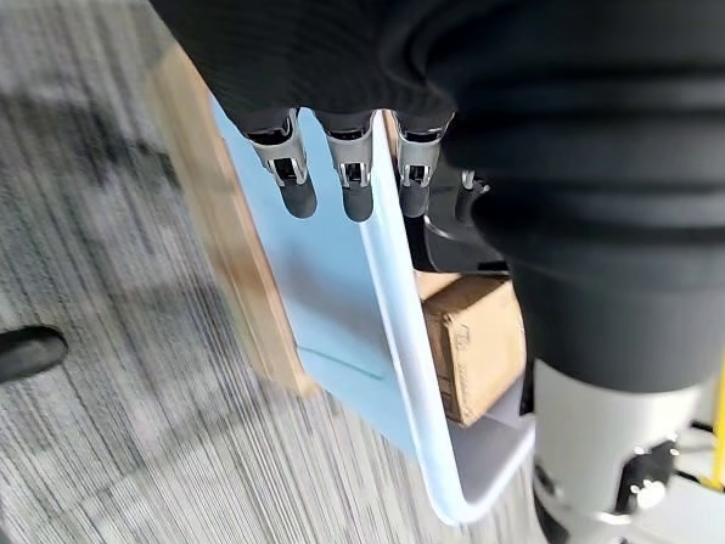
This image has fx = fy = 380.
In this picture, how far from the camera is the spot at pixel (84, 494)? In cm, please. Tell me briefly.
That's 50.8 cm.
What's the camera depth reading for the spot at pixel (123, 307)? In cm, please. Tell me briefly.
I'd estimate 52.0 cm.
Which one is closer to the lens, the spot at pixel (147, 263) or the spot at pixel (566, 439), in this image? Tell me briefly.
Closer: the spot at pixel (566, 439)
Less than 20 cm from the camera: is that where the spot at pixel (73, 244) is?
No
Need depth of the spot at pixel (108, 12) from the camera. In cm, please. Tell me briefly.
About 49.1 cm from the camera.
